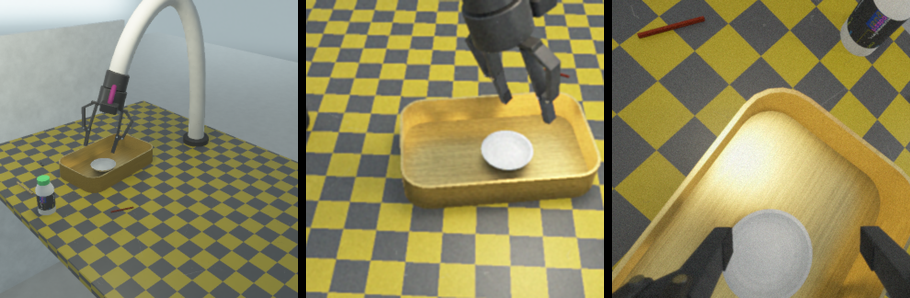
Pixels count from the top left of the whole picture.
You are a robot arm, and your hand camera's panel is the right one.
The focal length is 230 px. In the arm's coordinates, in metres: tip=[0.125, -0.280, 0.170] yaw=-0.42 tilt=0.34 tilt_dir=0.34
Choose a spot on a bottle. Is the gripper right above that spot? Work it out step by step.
Bottle: at (877, 21)
Where the gripper would land: (772, 219)
Error right in the image ≈ 0.088 m
Error up in the image ≈ 0.173 m
Image right, in the arm's axes = (cos(yaw), sin(yaw)) = (cos(-0.42), sin(-0.42)) = (0.913, -0.408)
Image up, in the arm's axes = (-sin(yaw), cos(yaw)) = (0.408, 0.913)
Move = error right × image right + error up × image up = 0.088 × (0.913, -0.408) + 0.173 × (0.408, 0.913) = (0.151, 0.122) m
Target = tip + move = (0.125, -0.280) + (0.151, 0.122) = (0.276, -0.158) m
Length of the move = √(0.151² + 0.122²) = 0.194 m
Lined up (within 0.02 m)? 0.194 ≥ 0.02, so no
